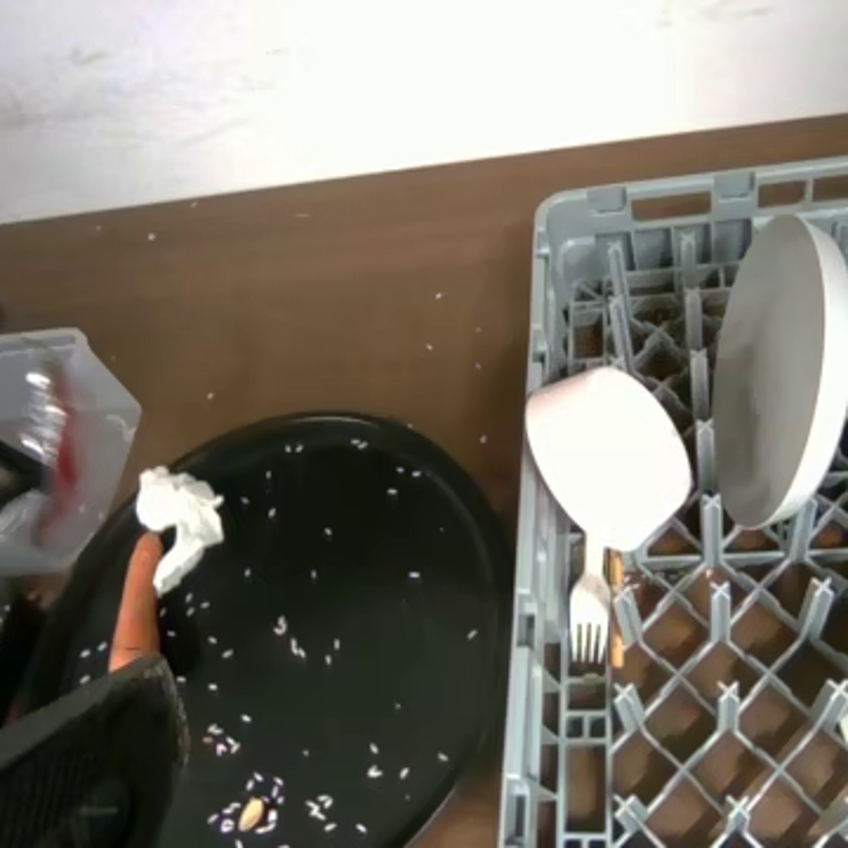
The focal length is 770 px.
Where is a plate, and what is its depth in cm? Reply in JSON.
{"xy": [787, 340], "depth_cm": 43.1}
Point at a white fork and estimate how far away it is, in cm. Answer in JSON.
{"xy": [592, 592], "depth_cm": 49.2}
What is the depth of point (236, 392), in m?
0.69
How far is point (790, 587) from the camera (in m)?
0.49
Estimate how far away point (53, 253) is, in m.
0.85
